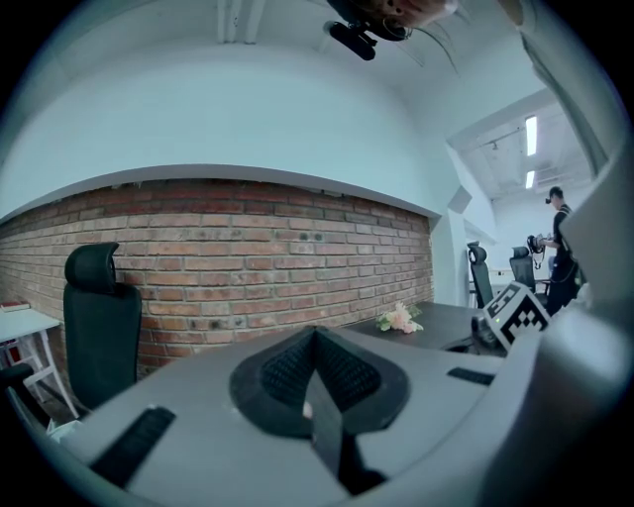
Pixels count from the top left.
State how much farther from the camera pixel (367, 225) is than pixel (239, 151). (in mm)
367
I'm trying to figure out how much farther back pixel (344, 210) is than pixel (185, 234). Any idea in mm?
294
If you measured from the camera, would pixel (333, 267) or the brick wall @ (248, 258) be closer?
brick wall @ (248, 258)
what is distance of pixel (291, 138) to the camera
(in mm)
530
